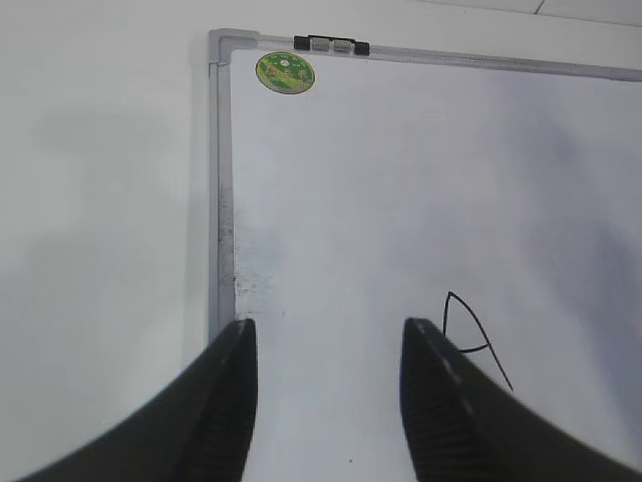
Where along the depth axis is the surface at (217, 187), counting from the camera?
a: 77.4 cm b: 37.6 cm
b
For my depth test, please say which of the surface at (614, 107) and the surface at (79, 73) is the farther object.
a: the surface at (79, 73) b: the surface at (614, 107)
b
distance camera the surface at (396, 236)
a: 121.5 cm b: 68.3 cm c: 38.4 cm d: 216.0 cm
c
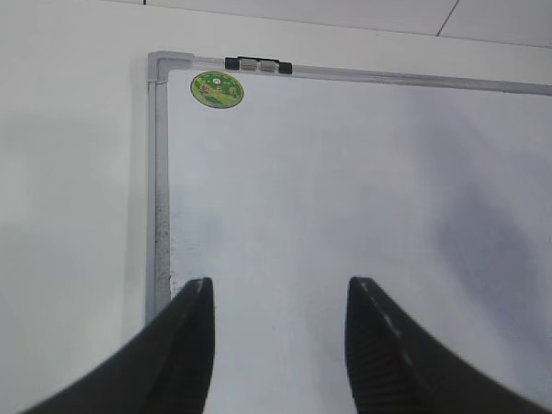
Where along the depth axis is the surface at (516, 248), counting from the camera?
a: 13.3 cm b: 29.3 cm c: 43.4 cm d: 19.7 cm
c
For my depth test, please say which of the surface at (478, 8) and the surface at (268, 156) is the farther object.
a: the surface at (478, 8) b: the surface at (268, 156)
a
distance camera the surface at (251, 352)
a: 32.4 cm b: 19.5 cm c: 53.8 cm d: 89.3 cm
a
